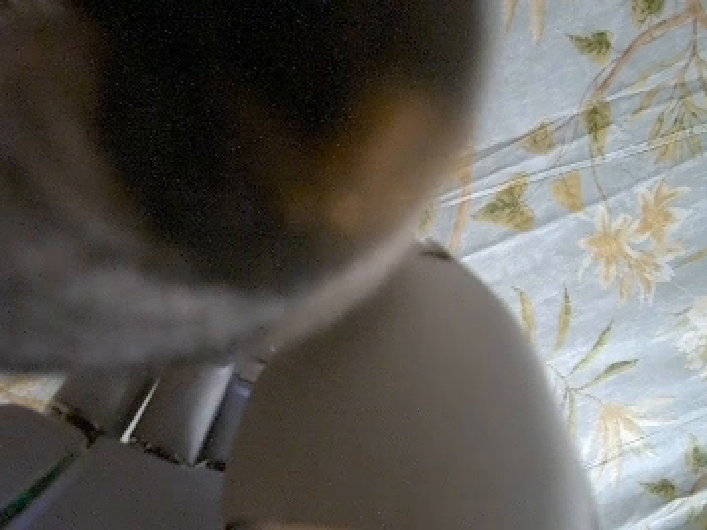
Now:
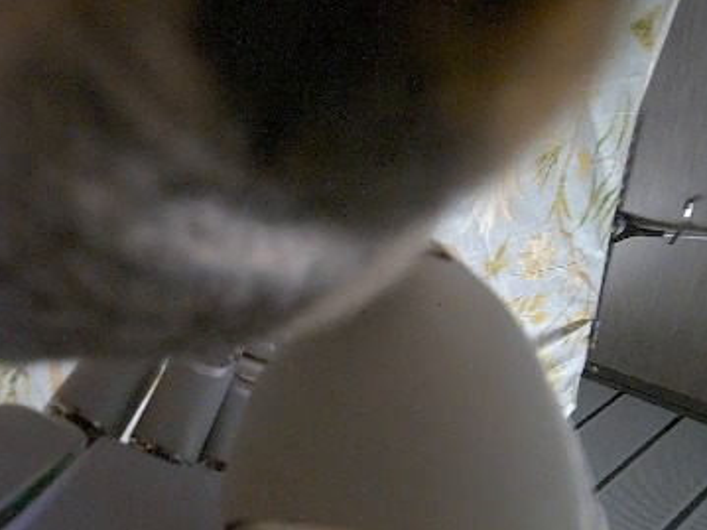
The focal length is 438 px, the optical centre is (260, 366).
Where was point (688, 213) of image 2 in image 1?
out of view
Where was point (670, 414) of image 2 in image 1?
out of view
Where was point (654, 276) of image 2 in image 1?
out of view
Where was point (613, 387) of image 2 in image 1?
out of view
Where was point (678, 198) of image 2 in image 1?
out of view
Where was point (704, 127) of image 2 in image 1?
out of view
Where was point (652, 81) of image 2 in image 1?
out of view
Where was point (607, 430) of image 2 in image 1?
out of view
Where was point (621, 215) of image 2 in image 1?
out of view
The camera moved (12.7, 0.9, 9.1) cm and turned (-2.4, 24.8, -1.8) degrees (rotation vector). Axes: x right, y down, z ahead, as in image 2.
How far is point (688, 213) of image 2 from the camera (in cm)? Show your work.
Match in image 1: out of view, so can't triangulate
Depth by eye ≈ 142.3 cm
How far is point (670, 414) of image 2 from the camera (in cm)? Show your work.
Match in image 1: out of view, so can't triangulate
Depth by eye ≈ 166.1 cm
